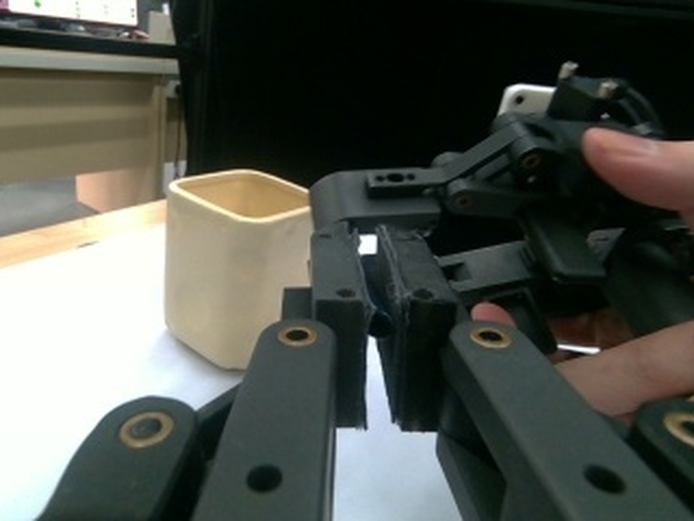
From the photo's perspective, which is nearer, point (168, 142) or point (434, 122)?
point (434, 122)

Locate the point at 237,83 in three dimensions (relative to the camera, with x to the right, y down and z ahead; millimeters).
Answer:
(-318, -513, 1346)

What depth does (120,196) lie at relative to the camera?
1919 millimetres

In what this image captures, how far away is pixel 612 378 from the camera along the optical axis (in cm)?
14.5

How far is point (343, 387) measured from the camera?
0.086 m

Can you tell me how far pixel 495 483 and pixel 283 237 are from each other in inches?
8.46

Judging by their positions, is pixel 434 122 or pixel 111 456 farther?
pixel 434 122

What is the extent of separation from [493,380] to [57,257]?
1.411 ft

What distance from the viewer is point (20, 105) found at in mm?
1362

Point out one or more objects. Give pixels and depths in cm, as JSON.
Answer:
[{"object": "cup", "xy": [230, 265], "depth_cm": 26.9}]

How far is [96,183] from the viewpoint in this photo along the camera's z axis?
198.5 cm

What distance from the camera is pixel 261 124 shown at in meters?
1.348

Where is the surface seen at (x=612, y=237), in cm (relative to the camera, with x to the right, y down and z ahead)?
(9.2, -0.8, 17.0)

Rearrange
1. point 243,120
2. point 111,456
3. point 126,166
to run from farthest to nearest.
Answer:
point 126,166
point 243,120
point 111,456

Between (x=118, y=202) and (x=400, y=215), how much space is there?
206.5 centimetres

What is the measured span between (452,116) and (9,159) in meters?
1.320

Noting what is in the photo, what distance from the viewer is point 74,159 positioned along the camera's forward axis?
1.566m

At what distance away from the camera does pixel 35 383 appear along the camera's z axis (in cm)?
26.5
